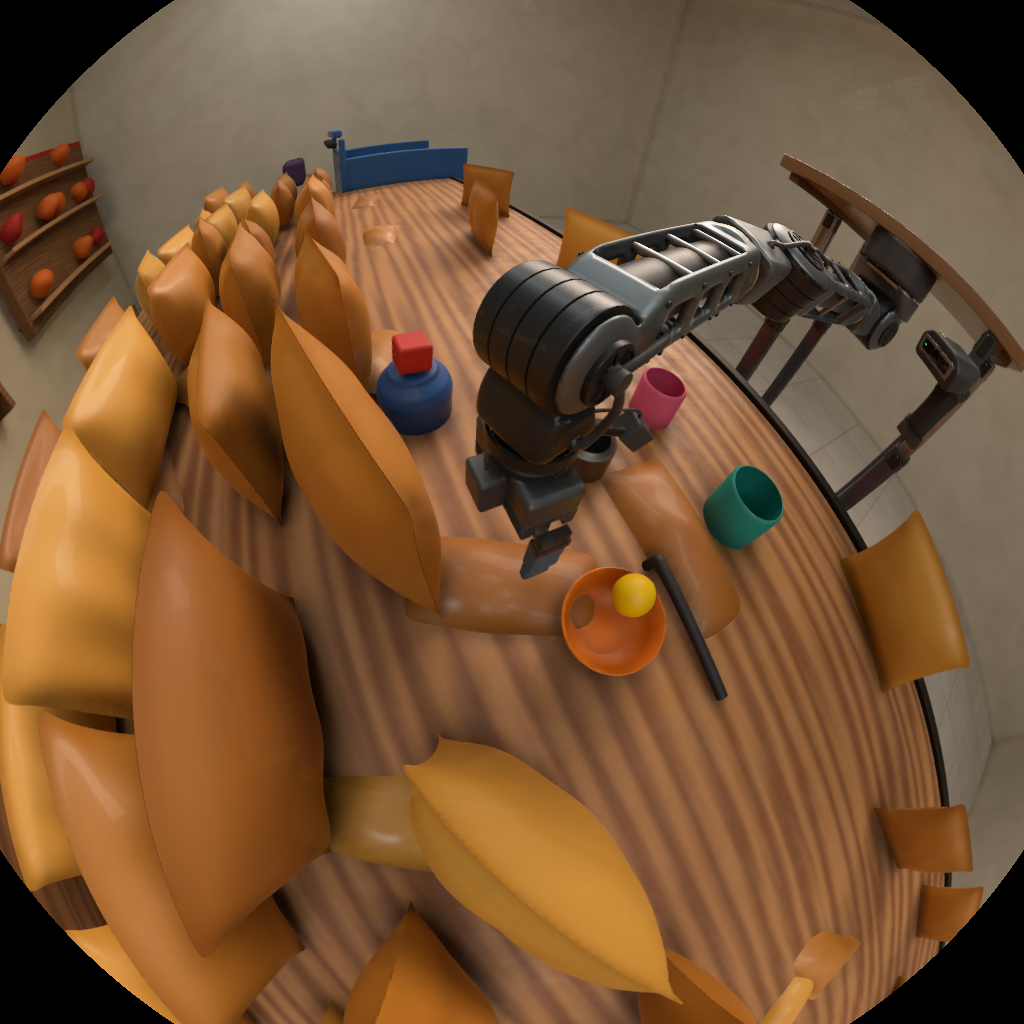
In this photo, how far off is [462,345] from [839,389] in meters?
3.819

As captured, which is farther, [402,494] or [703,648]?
[703,648]

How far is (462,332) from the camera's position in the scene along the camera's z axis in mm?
659

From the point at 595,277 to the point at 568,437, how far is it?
0.098 meters

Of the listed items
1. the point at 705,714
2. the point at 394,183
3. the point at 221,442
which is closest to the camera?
the point at 221,442

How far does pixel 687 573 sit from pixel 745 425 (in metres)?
0.405

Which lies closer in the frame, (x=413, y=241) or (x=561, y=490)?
(x=561, y=490)

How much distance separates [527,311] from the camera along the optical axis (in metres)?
0.154

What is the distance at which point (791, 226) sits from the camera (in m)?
2.069

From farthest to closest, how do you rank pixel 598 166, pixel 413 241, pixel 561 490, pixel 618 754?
1. pixel 598 166
2. pixel 413 241
3. pixel 618 754
4. pixel 561 490

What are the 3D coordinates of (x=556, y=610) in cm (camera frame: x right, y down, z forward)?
(4.9, 10.9, 39.9)

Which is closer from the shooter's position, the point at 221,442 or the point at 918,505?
the point at 221,442

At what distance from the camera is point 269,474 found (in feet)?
1.236

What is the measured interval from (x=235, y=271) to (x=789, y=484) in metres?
1.046

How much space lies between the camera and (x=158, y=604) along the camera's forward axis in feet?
0.477

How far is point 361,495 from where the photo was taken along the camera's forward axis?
213mm

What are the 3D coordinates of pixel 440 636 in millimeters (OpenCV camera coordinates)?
(-79, 138, 388)

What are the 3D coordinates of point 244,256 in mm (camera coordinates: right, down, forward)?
(-454, -433, 403)

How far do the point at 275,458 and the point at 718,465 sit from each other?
66.6 centimetres

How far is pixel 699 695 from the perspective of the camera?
376 millimetres

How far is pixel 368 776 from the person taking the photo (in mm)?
300

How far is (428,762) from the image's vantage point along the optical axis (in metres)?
0.192

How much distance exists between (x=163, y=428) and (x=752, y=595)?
983mm
